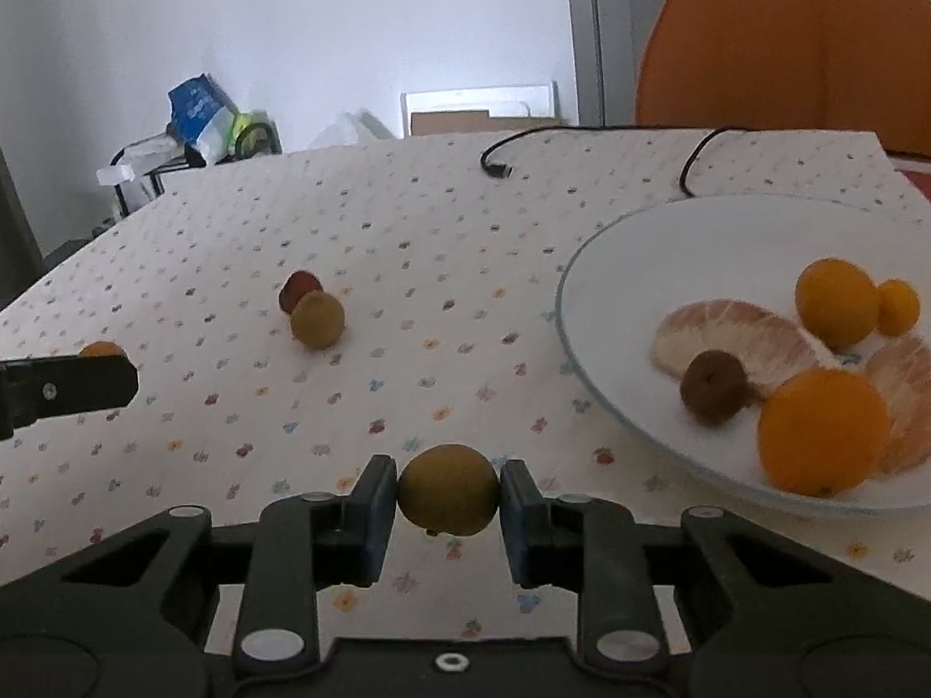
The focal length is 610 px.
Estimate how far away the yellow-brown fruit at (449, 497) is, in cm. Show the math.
Real size ≈ 2.0 cm
Opposite edges: (449, 444), (449, 534)
Size in pixels = 534 − 444 = 90 px
Depth = focal length × real size ÷ size in pixels = 610 × 2.0 ÷ 90 = 13.6 cm
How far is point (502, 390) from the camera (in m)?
0.245
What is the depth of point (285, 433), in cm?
24.2
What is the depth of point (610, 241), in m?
0.264
